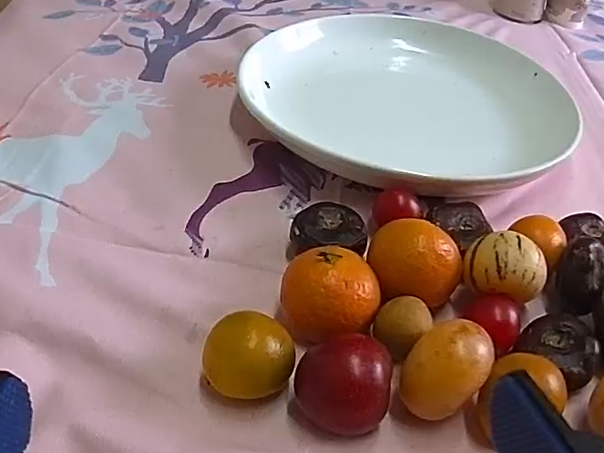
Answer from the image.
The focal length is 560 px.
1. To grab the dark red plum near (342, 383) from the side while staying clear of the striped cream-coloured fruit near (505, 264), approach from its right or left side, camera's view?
left
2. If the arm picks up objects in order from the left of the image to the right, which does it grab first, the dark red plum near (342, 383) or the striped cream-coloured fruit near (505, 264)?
the dark red plum
